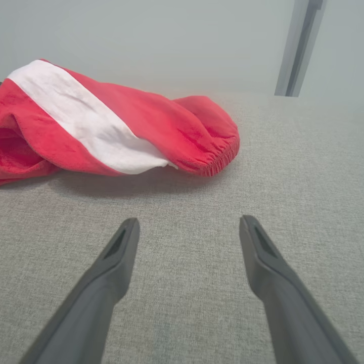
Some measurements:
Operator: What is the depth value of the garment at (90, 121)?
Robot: I'd estimate 19.7 centimeters.
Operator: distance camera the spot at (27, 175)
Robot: Maybe 21.9 centimeters.
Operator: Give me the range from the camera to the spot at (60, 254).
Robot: I'd say 18.0 centimeters.
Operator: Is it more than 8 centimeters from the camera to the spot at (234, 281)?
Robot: Yes
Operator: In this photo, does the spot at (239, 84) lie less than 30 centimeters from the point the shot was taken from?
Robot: No
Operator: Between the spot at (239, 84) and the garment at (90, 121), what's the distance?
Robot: I get 58.7 centimeters.
